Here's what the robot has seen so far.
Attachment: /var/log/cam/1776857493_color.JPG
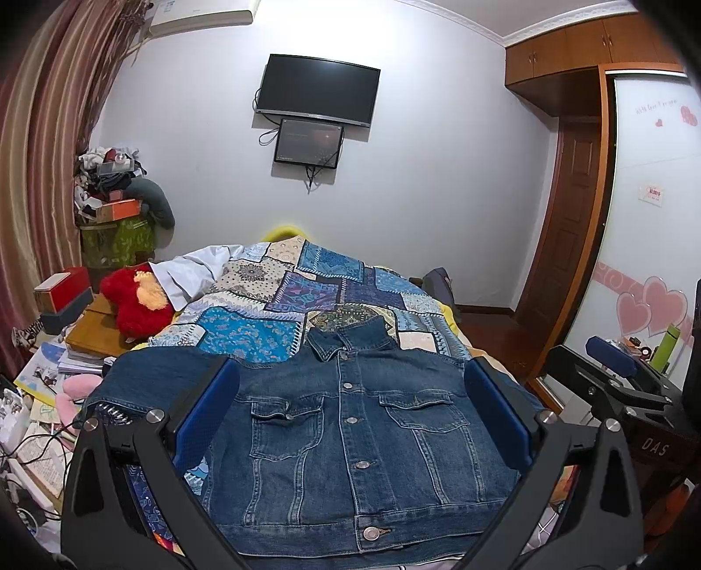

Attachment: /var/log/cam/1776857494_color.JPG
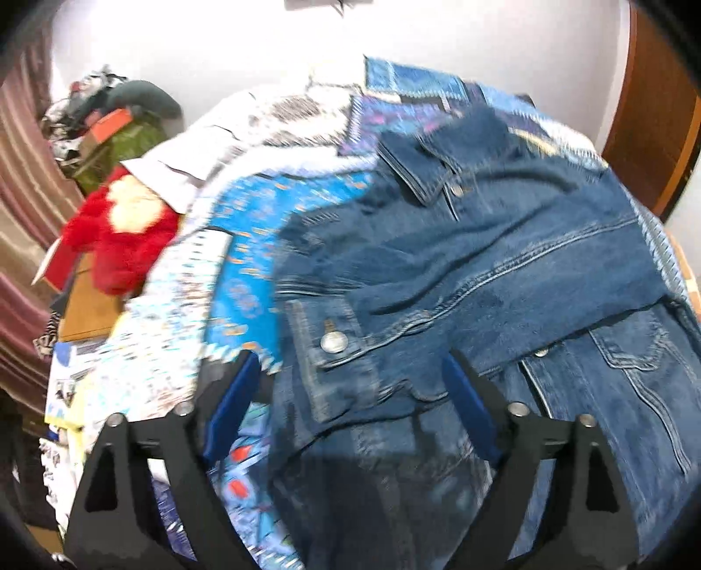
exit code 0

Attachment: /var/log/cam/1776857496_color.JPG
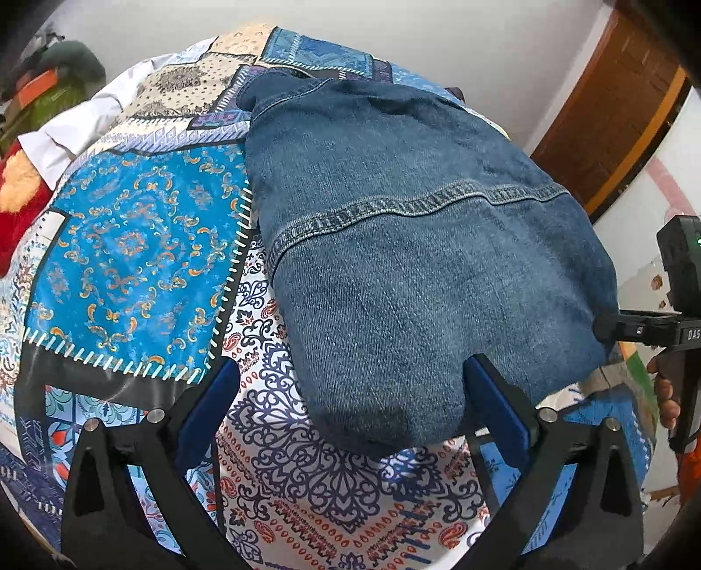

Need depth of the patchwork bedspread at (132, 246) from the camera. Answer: 20.3cm
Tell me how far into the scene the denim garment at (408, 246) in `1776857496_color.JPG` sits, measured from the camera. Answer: 12.4cm
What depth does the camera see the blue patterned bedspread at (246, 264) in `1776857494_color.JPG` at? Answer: 25.9cm
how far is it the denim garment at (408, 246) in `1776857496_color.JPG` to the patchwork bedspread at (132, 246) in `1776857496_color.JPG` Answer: 26.2cm
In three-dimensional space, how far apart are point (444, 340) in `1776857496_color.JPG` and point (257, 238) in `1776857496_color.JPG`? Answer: 20.0cm
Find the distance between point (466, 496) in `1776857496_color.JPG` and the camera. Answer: 10.2cm
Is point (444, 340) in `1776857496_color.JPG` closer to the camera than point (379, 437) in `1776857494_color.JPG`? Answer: Yes
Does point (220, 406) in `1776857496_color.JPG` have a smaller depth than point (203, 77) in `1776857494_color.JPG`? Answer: Yes
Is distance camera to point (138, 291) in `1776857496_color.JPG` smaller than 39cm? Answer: Yes
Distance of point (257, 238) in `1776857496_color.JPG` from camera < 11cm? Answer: No
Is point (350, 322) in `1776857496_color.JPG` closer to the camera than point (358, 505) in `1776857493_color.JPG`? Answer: Yes
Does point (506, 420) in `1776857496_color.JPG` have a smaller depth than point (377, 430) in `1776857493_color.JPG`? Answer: Yes
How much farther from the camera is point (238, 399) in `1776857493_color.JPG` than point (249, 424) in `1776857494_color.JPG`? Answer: 23.6cm
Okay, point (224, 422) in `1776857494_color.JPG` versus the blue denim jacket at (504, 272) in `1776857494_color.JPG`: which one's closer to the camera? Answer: Point (224, 422) in `1776857494_color.JPG`
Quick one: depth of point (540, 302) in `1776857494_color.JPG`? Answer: 19.0cm
